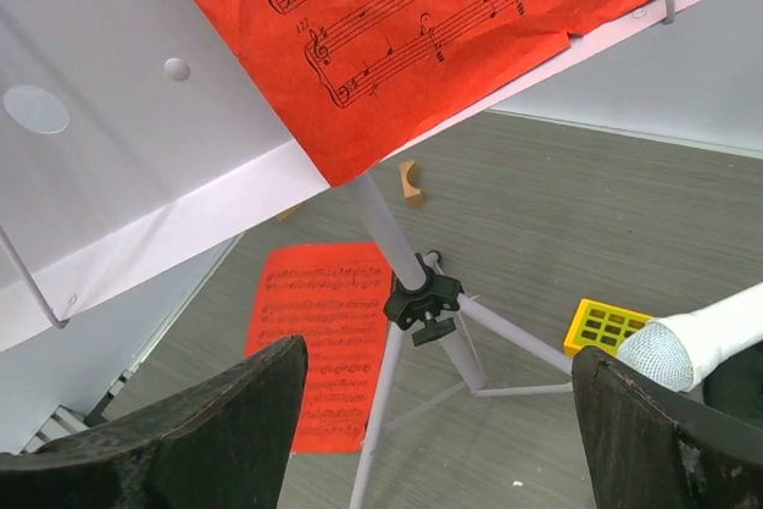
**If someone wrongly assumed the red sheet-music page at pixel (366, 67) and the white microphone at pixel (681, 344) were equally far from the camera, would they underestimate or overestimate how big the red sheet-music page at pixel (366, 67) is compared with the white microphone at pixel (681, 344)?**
overestimate

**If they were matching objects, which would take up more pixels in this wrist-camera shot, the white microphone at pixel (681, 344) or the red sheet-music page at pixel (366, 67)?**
the red sheet-music page

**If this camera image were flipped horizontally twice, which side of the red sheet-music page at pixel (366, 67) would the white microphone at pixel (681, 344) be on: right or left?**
right

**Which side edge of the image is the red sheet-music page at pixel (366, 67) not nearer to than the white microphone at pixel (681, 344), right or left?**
right

